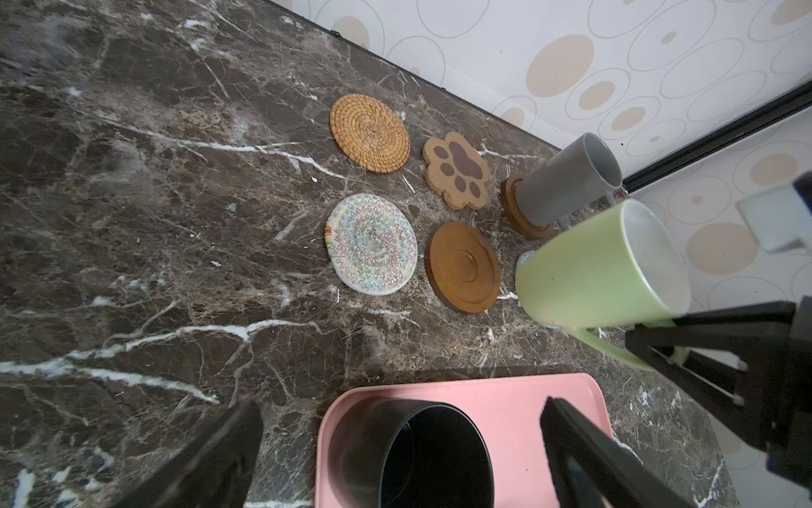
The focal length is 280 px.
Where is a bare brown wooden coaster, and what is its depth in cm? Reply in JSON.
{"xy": [463, 267], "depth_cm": 35.1}
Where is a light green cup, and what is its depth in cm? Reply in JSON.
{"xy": [602, 263], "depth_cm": 20.1}
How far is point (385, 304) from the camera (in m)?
0.29
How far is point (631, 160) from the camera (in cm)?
69.5
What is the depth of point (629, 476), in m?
0.06
